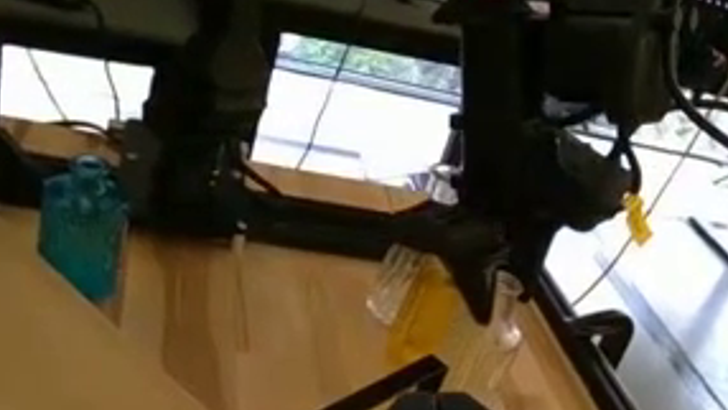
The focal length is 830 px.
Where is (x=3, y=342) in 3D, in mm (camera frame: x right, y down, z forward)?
(-226, 86, 510)

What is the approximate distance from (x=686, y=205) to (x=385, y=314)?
3521 millimetres

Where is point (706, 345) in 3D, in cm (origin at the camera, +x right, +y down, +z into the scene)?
(116.7, 47.9, 277.5)

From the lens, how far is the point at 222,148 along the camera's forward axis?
76.3cm

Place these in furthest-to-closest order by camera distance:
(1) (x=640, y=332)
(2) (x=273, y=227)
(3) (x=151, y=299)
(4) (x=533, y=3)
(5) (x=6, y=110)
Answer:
(1) (x=640, y=332) → (5) (x=6, y=110) → (2) (x=273, y=227) → (3) (x=151, y=299) → (4) (x=533, y=3)

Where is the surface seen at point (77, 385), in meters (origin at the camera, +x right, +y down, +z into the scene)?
(-0.175, 0.111, 0.495)

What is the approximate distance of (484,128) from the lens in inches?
21.06

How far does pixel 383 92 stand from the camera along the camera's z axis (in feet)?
12.22

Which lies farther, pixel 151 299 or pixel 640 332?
pixel 640 332

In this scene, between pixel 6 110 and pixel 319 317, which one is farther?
pixel 6 110

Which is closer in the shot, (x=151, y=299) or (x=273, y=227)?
(x=151, y=299)

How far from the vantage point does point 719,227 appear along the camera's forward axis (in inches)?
147.84

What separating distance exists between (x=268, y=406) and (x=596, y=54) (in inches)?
12.97

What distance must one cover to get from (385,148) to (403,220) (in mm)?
2642

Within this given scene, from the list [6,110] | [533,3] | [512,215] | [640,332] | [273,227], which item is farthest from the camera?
[640,332]

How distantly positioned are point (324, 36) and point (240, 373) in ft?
2.15

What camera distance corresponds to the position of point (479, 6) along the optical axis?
20.17 inches

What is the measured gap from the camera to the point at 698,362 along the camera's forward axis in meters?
2.65

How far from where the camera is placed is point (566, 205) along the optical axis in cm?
52.4

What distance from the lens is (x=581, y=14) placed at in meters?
0.48

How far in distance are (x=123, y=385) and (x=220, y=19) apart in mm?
330

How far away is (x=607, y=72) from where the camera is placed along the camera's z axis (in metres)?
0.47

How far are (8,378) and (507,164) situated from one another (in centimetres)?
33.4
